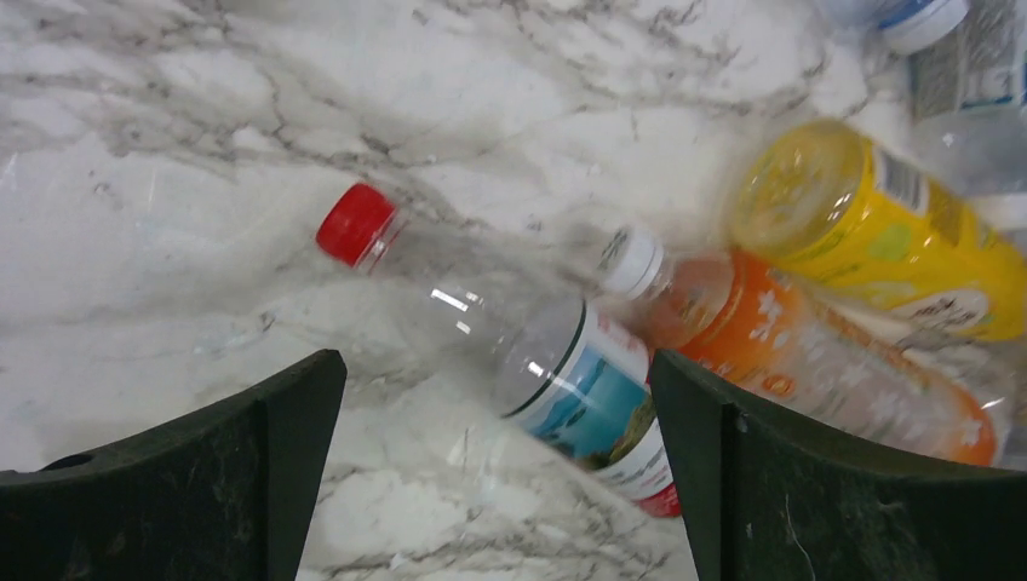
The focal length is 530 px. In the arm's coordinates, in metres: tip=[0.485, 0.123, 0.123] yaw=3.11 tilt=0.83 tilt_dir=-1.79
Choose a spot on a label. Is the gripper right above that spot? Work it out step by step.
Label: at (590, 412)
Spot straight below the gripper: (455, 318)
Offset right in the picture ≈ 0.046 m
Offset up in the picture ≈ -0.032 m
Picture right, in the arm's axes = (cos(yaw), sin(yaw)) = (cos(3.11), sin(3.11)) = (-1.000, 0.032)
Picture up, in the arm's axes = (-sin(yaw), cos(yaw)) = (-0.032, -1.000)
Move = offset right × picture right + offset up × picture up = 0.046 × (-1.000, 0.032) + (-0.032) × (-0.032, -1.000) = (-0.045, 0.033) m
Goal = tip + move = (0.485, 0.123) + (-0.045, 0.033) = (0.440, 0.156) m
Length of the move = √((-0.045)² + 0.033²) = 0.056 m
Lined up (within 0.02 m)? 0.056 ≥ 0.02, so no
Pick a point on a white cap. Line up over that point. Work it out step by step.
White cap: at (632, 254)
Spot straight below the gripper: (455, 318)
Offset right in the picture ≈ 0.069 m
Offset up in the picture ≈ 0.030 m
Picture right, in the arm's axes = (cos(yaw), sin(yaw)) = (cos(3.11), sin(3.11)) = (-1.000, 0.032)
Picture up, in the arm's axes = (-sin(yaw), cos(yaw)) = (-0.032, -1.000)
Move = offset right × picture right + offset up × picture up = 0.069 × (-1.000, 0.032) + 0.030 × (-0.032, -1.000) = (-0.070, -0.028) m
Goal = tip + move = (0.485, 0.123) + (-0.070, -0.028) = (0.415, 0.095) m
Length of the move = √((-0.070)² + (-0.028)²) = 0.075 m
Lined up before moving (within 0.02 m)? 0.075 ≥ 0.02, so no
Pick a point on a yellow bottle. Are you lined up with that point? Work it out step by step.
Yellow bottle: at (843, 217)
Spot straight below the gripper: (455, 318)
Offset right in the picture ≈ 0.150 m
Offset up in the picture ≈ 0.045 m
Picture right, in the arm's axes = (cos(yaw), sin(yaw)) = (cos(3.11), sin(3.11)) = (-1.000, 0.032)
Picture up, in the arm's axes = (-sin(yaw), cos(yaw)) = (-0.032, -1.000)
Move = offset right × picture right + offset up × picture up = 0.150 × (-1.000, 0.032) + 0.045 × (-0.032, -1.000) = (-0.151, -0.040) m
Goal = tip + move = (0.485, 0.123) + (-0.151, -0.040) = (0.334, 0.083) m
Length of the move = √((-0.151)² + (-0.040)²) = 0.156 m
Lined up (within 0.02 m)? 0.156 ≥ 0.02, so no
